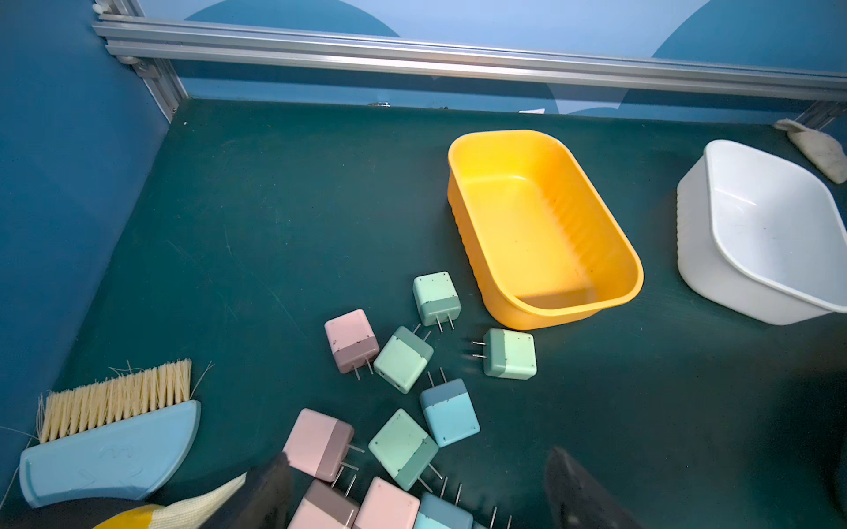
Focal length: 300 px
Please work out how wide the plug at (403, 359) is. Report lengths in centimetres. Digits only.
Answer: 4.0
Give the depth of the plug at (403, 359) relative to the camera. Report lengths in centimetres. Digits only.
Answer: 26.7
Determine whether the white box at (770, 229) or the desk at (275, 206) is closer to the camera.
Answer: desk
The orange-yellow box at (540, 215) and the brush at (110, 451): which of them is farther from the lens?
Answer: orange-yellow box
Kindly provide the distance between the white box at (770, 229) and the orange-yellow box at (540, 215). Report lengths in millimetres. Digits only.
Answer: 342
